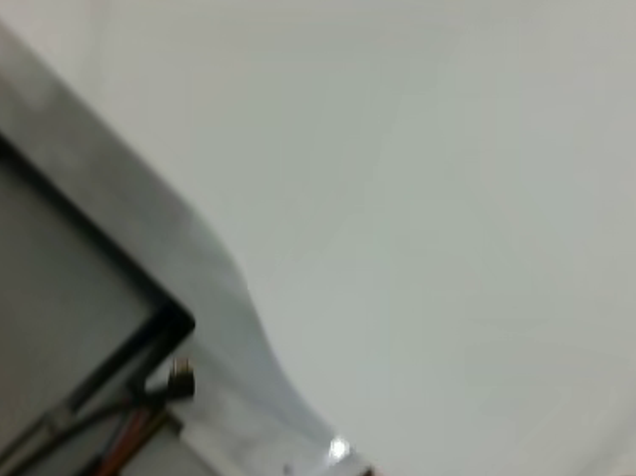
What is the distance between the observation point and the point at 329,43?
23.7cm

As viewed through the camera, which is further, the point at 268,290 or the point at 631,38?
the point at 268,290

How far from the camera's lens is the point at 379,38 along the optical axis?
0.23m

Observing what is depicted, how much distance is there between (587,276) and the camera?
0.24 metres

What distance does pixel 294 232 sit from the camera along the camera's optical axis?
0.27 metres

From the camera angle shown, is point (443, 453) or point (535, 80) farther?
point (443, 453)

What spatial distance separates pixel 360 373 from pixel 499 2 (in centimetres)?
11.4

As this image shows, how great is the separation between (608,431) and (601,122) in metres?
0.08

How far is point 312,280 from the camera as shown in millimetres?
275

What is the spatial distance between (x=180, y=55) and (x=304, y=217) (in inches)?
2.00

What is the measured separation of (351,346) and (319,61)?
8.2 cm

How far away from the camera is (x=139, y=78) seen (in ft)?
0.88

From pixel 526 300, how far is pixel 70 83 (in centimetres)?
13.3

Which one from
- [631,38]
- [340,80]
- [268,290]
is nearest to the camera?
[631,38]

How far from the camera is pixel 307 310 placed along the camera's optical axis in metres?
0.28

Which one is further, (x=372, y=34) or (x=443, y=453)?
(x=443, y=453)

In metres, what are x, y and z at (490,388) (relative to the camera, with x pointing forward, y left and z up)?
(0.267, -0.045, -0.039)

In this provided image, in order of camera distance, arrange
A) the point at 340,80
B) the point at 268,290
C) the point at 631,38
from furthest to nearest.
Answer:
the point at 268,290, the point at 340,80, the point at 631,38

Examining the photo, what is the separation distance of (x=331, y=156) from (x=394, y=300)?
42mm

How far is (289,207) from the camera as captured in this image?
267 millimetres

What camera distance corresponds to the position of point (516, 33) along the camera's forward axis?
21.7 cm

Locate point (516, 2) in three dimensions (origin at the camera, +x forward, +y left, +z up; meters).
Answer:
(0.213, -0.041, 0.048)

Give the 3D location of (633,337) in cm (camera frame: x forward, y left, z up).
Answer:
(24.0, -7.4, -2.4)
